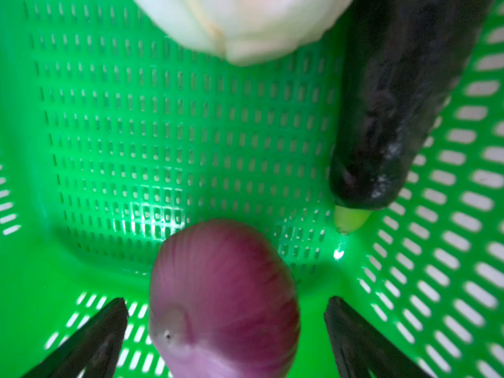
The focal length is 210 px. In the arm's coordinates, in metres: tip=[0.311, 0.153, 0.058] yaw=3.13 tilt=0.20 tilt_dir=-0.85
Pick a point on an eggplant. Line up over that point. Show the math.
Eggplant: at (411, 40)
Going straight down, the gripper lands at: (232, 250)
Gap right in the picture ≈ 0.059 m
Gap up in the picture ≈ 0.098 m
Picture right, in the arm's axes = (cos(yaw), sin(yaw)) = (cos(3.13), sin(3.13)) = (-1.000, 0.012)
Picture up, in the arm's axes = (-sin(yaw), cos(yaw)) = (-0.012, -1.000)
Move = gap right * picture right + gap up * picture up = 0.059 * (-1.000, 0.012) + 0.098 * (-0.012, -1.000) = (-0.060, -0.097) m
New position = tip + move = (0.311, 0.153) + (-0.060, -0.097) = (0.251, 0.056) m
Length of the move = sqrt((-0.060)^2 + (-0.097)^2) = 0.114 m
Already lined up (within 0.02 m)? 0.114 >= 0.02, so no
